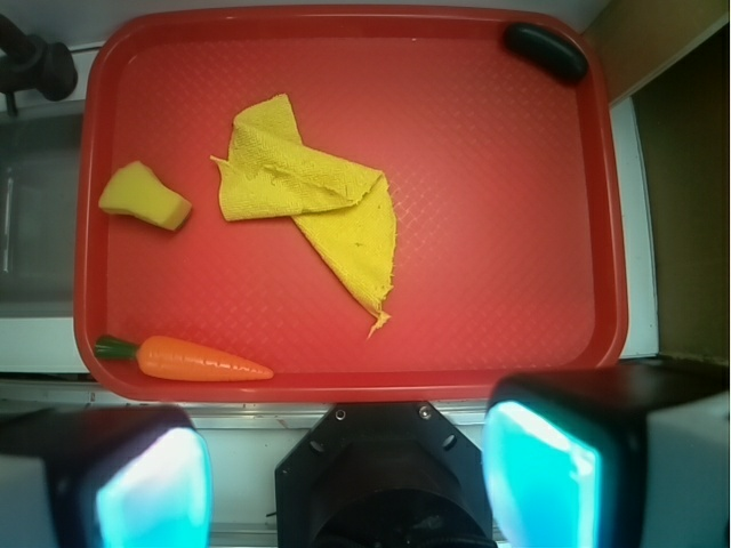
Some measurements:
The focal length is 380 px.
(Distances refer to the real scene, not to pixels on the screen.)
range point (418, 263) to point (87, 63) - 330 mm
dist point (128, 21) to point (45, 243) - 198 mm
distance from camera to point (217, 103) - 294 mm
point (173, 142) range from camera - 292 mm
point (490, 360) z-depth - 285 mm
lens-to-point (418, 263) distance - 290 mm
